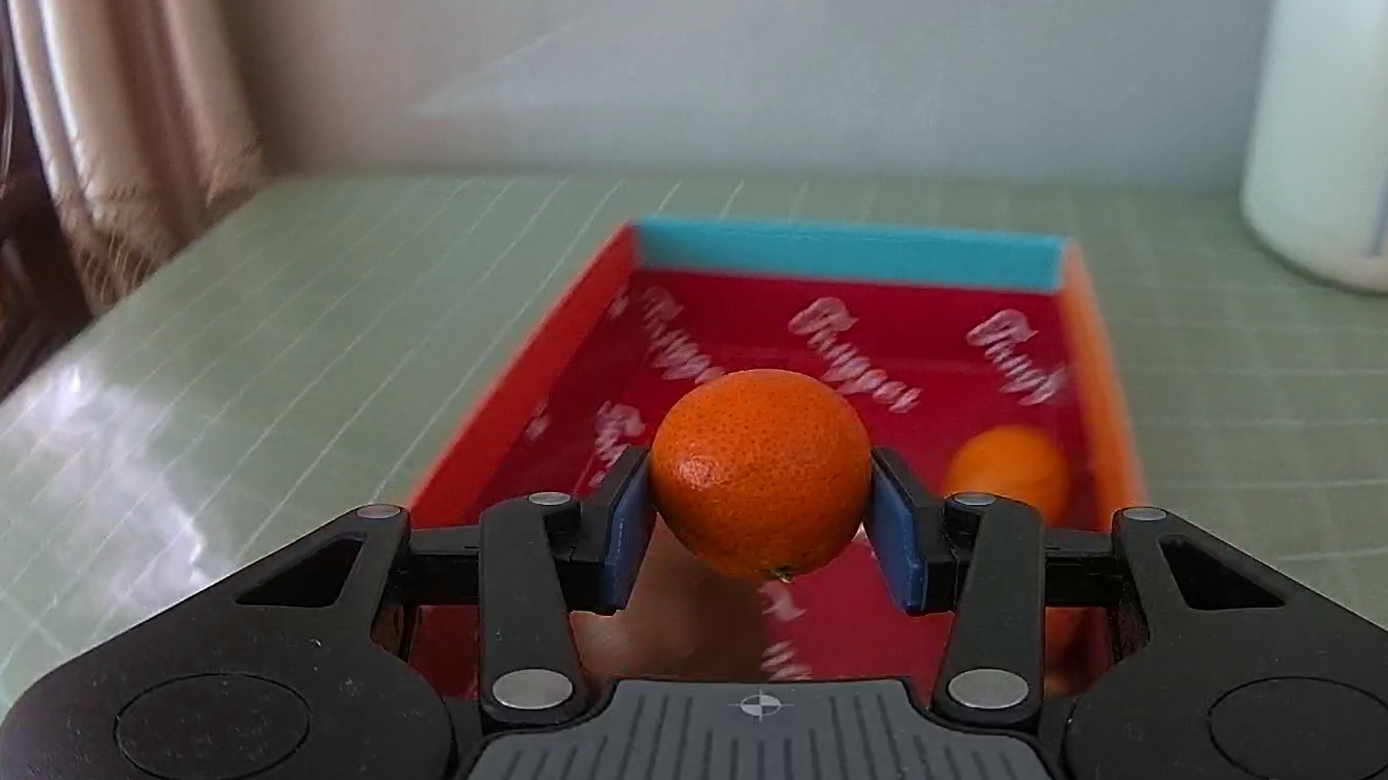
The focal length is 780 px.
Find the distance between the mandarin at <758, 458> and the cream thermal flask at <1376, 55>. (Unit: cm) The estimated distance from the cream thermal flask at <1376, 55> to the mandarin at <758, 458> is 34.3 centimeters.
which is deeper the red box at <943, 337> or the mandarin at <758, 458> As for the red box at <943, 337> and the mandarin at <758, 458>, the farther away is the red box.
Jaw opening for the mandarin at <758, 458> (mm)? From the image, the width of the mandarin at <758, 458> is estimated at 36 millimeters.
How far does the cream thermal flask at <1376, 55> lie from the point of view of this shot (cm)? The cream thermal flask at <1376, 55> has a depth from the camera of 26.2 centimeters.
